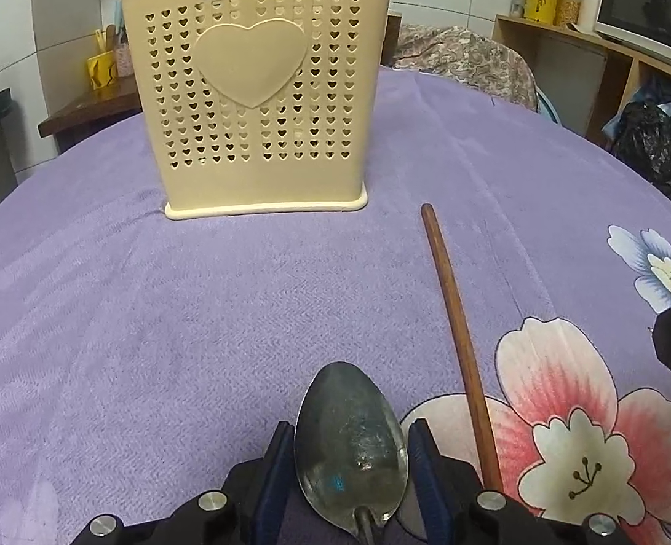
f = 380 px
Question: how about the surface at [612, 375], is it farther than 25 centimetres from the camera
Yes or no?
Answer: no

Question: how about the surface at [74, 109], is it farther than 150 centimetres from the camera
Yes or no?
Answer: no

Question: how about the surface at [269, 32], is it farther than 9 centimetres from the camera
Yes or no?
Answer: yes

Question: how about the surface at [245, 141], is it farther than 30 centimetres from the camera
Yes or no?
Answer: no

Question: how about the surface at [569, 53], is it farther than 200 centimetres from the camera
Yes or no?
Answer: no

Question: how about the surface at [360, 517], is it farther than 5.1 centimetres from the camera
Yes or no?
Answer: yes

Question: How far is the surface at [471, 186] from where the picture was taken?
Answer: 27.0 centimetres

Question: What is the distance between the surface at [74, 109] and the surface at [569, 53], measured point to point?
Answer: 139.1 centimetres

